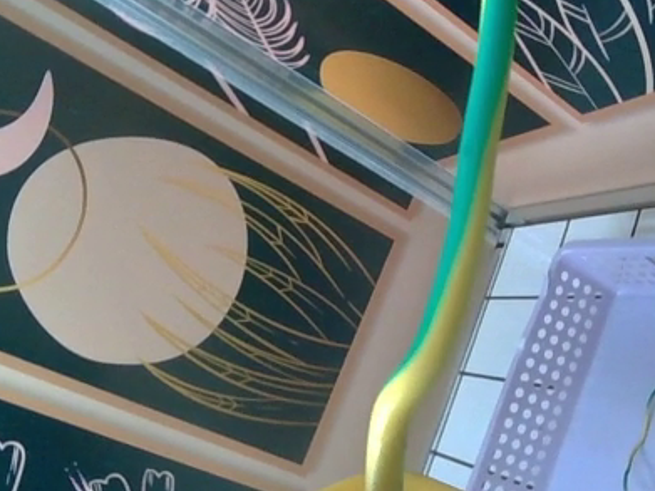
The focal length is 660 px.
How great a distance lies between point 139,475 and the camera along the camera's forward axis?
723 mm

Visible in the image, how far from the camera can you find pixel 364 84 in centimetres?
74.8

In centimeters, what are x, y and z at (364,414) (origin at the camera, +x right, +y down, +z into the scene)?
(4.7, 21.4, 83.2)

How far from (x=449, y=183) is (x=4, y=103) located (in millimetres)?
526

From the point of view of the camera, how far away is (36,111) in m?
0.706

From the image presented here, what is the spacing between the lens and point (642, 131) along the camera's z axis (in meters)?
0.608

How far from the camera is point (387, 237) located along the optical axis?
0.866 metres

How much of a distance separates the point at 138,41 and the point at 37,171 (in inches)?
7.13

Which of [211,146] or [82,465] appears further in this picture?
[211,146]

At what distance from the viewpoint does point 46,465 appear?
0.687 meters

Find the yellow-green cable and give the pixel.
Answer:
(483, 106)

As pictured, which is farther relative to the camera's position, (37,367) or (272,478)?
(272,478)

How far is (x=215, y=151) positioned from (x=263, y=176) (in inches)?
2.52

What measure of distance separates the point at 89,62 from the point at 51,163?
4.60 inches

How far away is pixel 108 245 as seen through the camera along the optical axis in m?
0.728

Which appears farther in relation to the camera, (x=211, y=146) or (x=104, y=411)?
(x=211, y=146)

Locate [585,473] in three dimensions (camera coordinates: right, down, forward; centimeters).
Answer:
(22.8, 20.1, 56.3)

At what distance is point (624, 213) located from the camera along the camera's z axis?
68.0 cm
